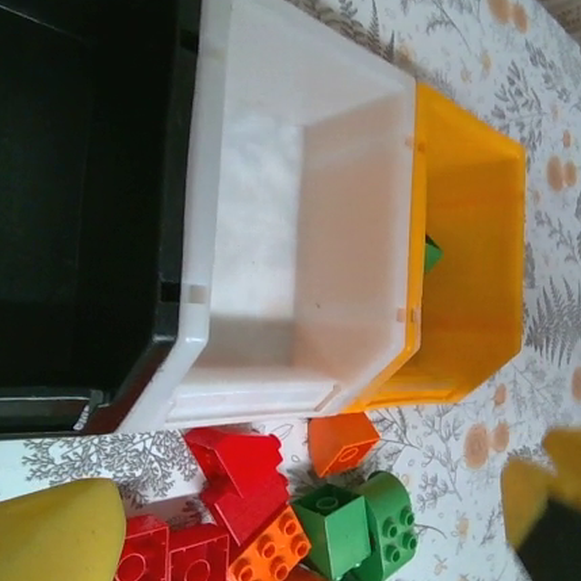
1. Is it false that the black bin at pixel (35, 183) sits left of the photo's centre?
(A) yes (B) no
B
2. Which side of the frame, right or left, is free of the yellow-orange bin at pixel (469, 279)?
(A) left (B) right
A
